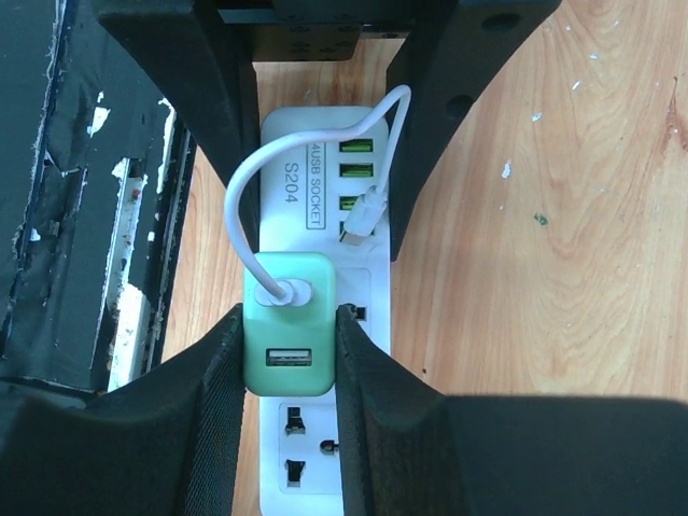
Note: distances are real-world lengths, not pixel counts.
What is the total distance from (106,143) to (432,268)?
0.160 metres

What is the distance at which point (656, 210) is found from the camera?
0.201m

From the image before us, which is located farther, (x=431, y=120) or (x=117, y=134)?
(x=117, y=134)

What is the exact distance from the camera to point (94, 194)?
208 mm

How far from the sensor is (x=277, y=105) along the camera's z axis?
20.6 centimetres

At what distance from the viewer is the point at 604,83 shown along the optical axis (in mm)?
202

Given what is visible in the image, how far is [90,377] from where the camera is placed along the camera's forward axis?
206mm

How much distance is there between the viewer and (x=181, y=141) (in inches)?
8.21

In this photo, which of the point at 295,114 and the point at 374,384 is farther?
the point at 295,114

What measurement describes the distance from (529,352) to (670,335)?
57 mm

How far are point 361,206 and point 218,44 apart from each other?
73 mm

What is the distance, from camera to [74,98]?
0.682 feet

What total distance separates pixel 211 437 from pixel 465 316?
14.3 centimetres

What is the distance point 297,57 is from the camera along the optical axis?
6.81 inches

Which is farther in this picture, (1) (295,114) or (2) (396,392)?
(1) (295,114)

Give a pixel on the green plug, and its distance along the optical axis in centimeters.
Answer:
[289,345], 12.5 centimeters

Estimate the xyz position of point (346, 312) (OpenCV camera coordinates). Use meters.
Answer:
(0.000, 0.016, 0.134)

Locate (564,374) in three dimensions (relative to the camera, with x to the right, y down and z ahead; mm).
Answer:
(92, 49, 200)
